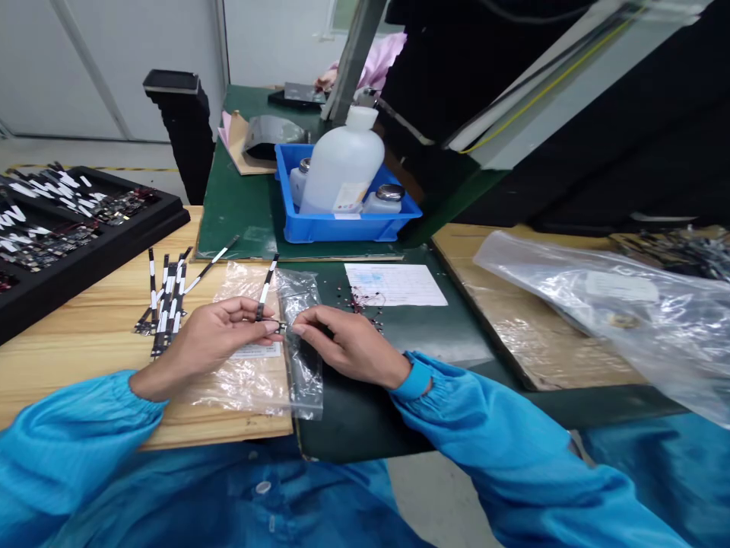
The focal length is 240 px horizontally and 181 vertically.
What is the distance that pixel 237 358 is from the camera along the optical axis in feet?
0.88

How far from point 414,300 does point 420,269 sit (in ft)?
0.29

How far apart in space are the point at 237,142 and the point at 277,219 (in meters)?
0.34

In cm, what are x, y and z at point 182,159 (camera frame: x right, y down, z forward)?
(-67.9, -58.9, 74.5)

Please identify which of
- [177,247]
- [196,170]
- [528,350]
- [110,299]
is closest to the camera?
[110,299]

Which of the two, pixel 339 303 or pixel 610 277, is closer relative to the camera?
pixel 339 303

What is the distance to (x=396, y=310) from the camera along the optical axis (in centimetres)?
40.1

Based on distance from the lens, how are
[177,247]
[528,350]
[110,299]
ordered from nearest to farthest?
[110,299] < [177,247] < [528,350]

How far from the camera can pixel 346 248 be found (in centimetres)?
42.5

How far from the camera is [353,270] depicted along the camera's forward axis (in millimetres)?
424

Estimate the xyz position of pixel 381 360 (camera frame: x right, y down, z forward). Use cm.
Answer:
(1.3, 11.3, 25.9)

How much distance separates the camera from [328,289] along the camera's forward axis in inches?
14.81

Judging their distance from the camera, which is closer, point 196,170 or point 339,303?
point 339,303

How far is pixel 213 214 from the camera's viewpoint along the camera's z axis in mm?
379

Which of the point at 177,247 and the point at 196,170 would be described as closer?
the point at 177,247

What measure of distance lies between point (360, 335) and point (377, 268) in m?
0.22

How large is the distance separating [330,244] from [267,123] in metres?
0.56

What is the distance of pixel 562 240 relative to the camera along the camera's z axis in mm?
649

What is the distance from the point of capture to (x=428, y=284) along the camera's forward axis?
46.2 cm

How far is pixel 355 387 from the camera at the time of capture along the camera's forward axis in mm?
322

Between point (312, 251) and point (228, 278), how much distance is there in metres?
0.15

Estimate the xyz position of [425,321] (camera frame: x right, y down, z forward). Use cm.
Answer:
(8.4, 9.3, 41.2)

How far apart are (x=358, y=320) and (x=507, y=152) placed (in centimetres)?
29.5
